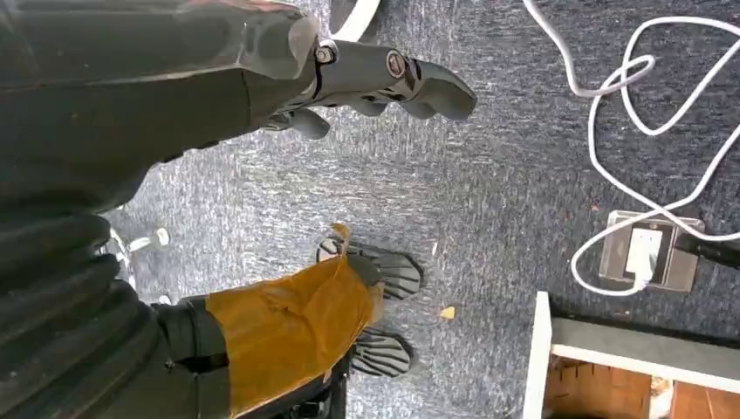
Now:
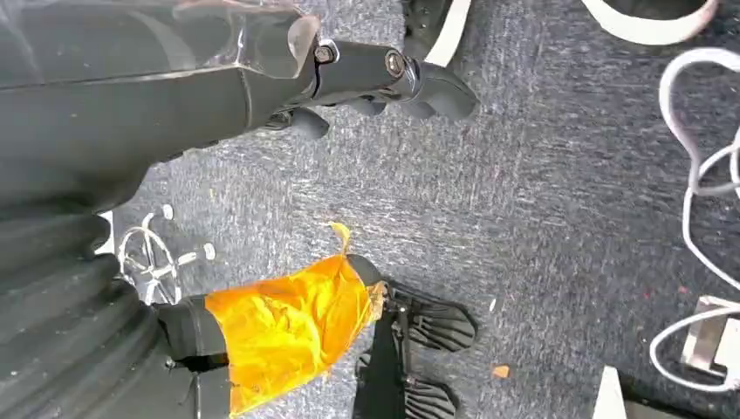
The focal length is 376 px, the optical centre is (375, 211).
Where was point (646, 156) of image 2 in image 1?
[553, 89]
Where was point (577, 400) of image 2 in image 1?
[517, 328]
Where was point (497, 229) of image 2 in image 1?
[433, 174]
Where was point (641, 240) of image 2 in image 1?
[557, 167]
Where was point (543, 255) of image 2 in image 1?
[475, 194]
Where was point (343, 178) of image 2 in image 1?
[288, 144]
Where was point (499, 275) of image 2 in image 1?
[438, 219]
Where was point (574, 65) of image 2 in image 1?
[486, 11]
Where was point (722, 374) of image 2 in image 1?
[632, 280]
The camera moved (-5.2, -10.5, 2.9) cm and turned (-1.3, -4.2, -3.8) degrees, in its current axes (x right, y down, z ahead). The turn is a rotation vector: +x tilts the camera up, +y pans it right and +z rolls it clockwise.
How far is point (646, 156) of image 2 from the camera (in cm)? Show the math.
Same point in image 1: (553, 89)
Lens distortion: small
Corrected for the turn = (553, 89) rotated by (1.3, 4.2, 3.8) degrees = (598, 88)
Disparity in y = 88 - 156 = -68 px
Pixels from centre = 88 - 211 = -123 px
Depth = (focal length · move down - pixels from centre · move ahead) / disparity = (376 · (-10.5) - (-123) · 2.9) / (-68) = (-3948 - (-356.7)) / (-68) = -3591.3 / (-68) = 52.8 cm
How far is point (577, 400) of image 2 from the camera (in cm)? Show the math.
Same point in image 1: (517, 328)
Lens distortion: small
Corrected for the turn = (517, 328) rotated by (1.3, 4.2, 3.8) degrees = (540, 332)
Disparity in y = 332 - 400 = -68 px
Pixels from centre = 332 - 211 = 121 px
Depth = (focal length · move down - pixels from centre · move ahead) / disparity = (376 · (-10.5) - 121 · 2.9) / (-68) = (-3948 - 350.9) / (-68) = -4298.9 / (-68) = 63.2 cm
